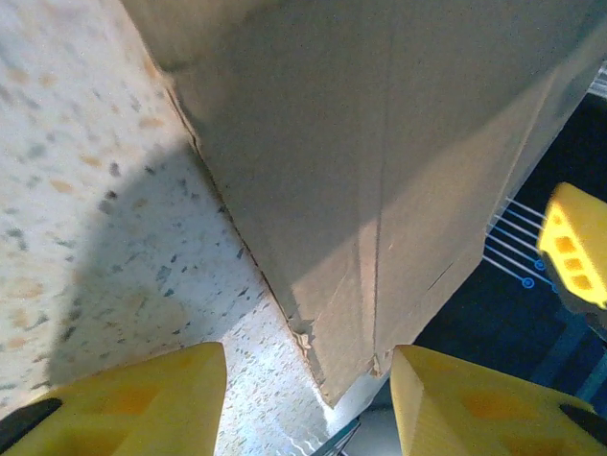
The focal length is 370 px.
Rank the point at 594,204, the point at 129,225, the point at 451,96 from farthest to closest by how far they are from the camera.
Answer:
the point at 594,204, the point at 451,96, the point at 129,225

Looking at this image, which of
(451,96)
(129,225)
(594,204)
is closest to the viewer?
(129,225)

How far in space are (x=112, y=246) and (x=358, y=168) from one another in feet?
0.234

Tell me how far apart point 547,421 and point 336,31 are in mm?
77

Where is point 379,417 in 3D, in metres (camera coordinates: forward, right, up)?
(0.654, 0.133, -0.333)

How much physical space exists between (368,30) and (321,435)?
1.250 feet

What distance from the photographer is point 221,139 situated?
65 millimetres

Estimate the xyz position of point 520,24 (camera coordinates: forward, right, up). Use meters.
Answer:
(0.149, 0.087, 0.082)

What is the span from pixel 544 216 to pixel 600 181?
10.1cm

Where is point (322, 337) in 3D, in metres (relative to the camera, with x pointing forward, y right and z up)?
(0.177, 0.009, -0.052)

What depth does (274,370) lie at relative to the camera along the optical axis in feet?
0.502

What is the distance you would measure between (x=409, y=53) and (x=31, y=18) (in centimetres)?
8.5

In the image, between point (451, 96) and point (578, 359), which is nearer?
point (451, 96)

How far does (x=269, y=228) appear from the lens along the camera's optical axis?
0.301ft

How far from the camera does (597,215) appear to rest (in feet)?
0.658

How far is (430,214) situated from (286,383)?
11.5cm

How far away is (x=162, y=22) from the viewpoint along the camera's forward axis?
4.7 cm

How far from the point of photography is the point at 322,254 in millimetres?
125

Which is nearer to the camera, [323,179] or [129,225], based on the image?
[129,225]

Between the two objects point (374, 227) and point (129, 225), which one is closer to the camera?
point (129, 225)

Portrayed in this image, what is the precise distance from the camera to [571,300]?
209 millimetres

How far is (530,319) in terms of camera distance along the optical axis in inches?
23.73

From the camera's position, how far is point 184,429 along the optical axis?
6.6cm
